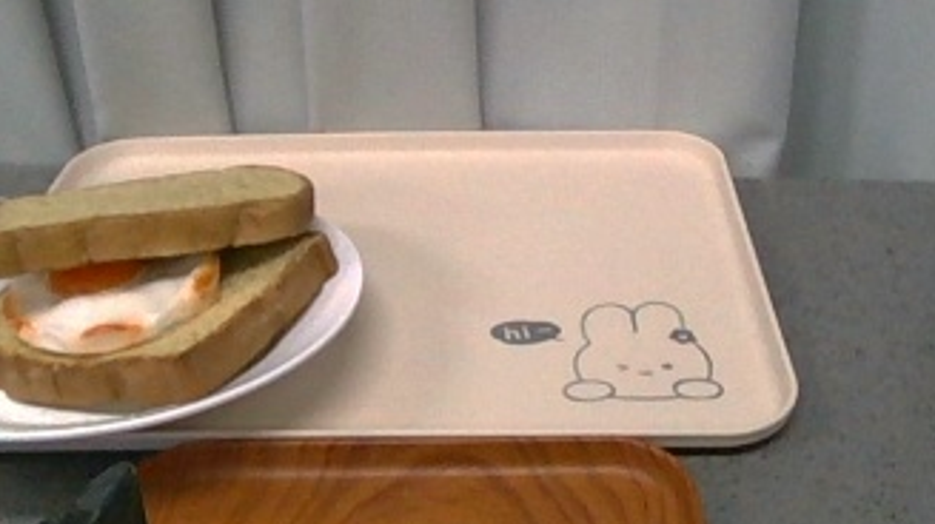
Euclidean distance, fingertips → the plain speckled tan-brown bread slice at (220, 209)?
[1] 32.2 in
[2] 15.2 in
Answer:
[2] 15.2 in
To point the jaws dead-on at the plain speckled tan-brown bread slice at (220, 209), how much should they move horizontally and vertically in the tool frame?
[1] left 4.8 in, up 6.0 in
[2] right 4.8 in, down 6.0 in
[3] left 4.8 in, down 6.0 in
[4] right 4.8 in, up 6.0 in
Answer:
[3] left 4.8 in, down 6.0 in
